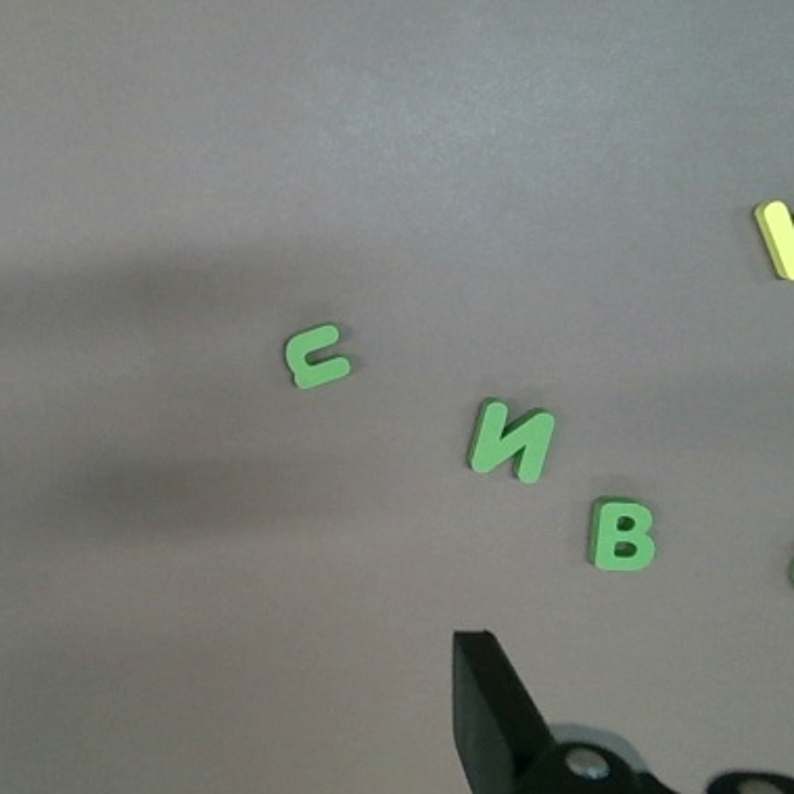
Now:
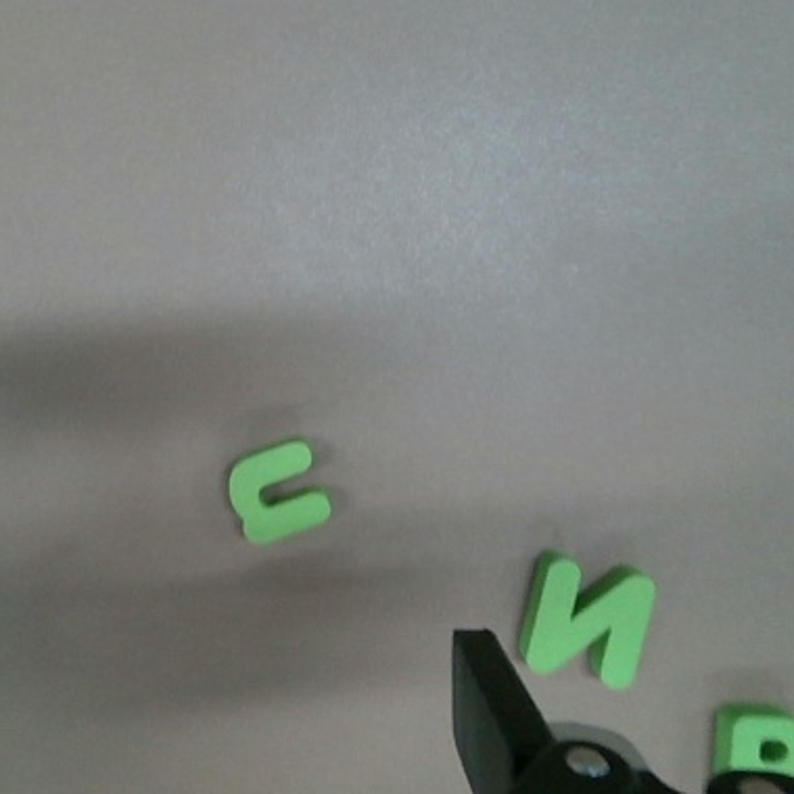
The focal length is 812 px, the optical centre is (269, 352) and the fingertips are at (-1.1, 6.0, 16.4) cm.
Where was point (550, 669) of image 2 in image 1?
[486, 471]
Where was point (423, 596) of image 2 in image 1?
[408, 425]
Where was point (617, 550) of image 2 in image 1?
[534, 397]
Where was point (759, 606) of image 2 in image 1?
[624, 435]
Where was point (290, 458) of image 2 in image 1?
[325, 335]
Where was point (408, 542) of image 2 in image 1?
[400, 390]
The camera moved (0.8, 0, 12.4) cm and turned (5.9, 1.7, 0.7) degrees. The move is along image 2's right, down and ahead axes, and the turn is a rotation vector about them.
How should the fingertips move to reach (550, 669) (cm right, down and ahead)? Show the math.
Same point in image 1: (486, 471)
Lens distortion: small
With the camera's turn undone = (486, 471) rotated by (-5.9, -1.7, -0.7) degrees = (466, 554)
Parallax in y = 554 − 669 = -115 px
Pixels from centre = 554 − 352 = 202 px
Depth = (focal length × move down − pixels from centre × move ahead) ÷ parallax = (812 × 0 − 202 × 12.4) ÷ (-115) = (0 − 2504.8) ÷ (-115) = -2504.8 ÷ (-115) = 21.8 cm
Right of the camera ≈ 7.6 cm
Down from the camera ≈ 8.6 cm
Offset = (right, down, depth) − fingertips = (7.6, 8.6, 21.8) − (-1.1, 6.0, 16.4) = (8.7, 2.6, 5.4) cm
Is that point where the fingertips would close? no
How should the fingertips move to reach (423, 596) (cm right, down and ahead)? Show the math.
Same point in image 1: (408, 425)
Lens distortion: small
With the camera's turn undone = (408, 425) rotated by (-5.9, -1.7, -0.7) degrees = (387, 508)
Parallax in y = 508 − 596 = -88 px
Pixels from centre = 508 − 352 = 156 px
Depth = (focal length × move down − pixels from centre × move ahead) ÷ parallax = (812 × 0 − 156 × 12.4) ÷ (-88) = (0 − 1934.4) ÷ (-88) = -1934.4 ÷ (-88) = 22.0 cm
Right of the camera = (x − centre x) × depth ÷ focal length = (423 − 269) × 22.0 ÷ 812 = 4.2 cm
Down from the camera = (y − centre y) × depth ÷ focal length = (596 − 352) × 22.0 ÷ 812 = 6.6 cm
Offset = (right, down, depth) − fingertips = (4.2, 6.6, 22.0) − (-1.1, 6.0, 16.4) = (5.3, 0.6, 5.6) cm
Is that point where the fingertips would close? no
